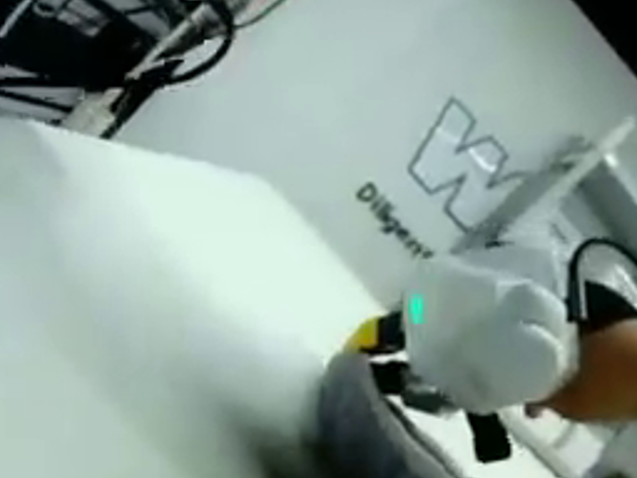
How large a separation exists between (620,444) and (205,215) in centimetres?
320.4

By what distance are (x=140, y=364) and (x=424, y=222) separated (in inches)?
103.00

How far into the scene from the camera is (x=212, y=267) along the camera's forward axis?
39.8cm

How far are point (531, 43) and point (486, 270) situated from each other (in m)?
2.859

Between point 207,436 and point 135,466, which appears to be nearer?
point 135,466

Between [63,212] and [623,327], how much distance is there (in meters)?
0.292

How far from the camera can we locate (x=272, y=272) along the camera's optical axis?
0.537m

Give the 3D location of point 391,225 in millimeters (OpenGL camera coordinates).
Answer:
(383, 72, -2755)

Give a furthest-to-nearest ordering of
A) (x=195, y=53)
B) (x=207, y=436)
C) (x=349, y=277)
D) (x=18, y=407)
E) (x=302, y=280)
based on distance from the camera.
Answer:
(x=195, y=53), (x=349, y=277), (x=302, y=280), (x=207, y=436), (x=18, y=407)

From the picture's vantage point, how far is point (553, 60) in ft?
8.661

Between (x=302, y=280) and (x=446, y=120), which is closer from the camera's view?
(x=302, y=280)

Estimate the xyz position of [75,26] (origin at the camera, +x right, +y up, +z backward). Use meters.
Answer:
(-1.026, 0.846, -1.862)

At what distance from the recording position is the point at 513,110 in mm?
2675

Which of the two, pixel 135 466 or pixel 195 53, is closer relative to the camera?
pixel 135 466

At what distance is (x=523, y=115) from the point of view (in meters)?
2.674

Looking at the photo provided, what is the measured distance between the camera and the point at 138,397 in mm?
192

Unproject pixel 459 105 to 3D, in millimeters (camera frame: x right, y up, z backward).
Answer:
(722, 717, -2684)

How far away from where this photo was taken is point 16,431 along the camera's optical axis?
0.126 m

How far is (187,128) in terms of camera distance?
2.646m

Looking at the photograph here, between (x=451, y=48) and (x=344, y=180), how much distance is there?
2.984ft

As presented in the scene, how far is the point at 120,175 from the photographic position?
0.371 meters

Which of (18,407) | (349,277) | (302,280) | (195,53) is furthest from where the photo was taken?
(195,53)

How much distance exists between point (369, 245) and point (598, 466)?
1.979 m
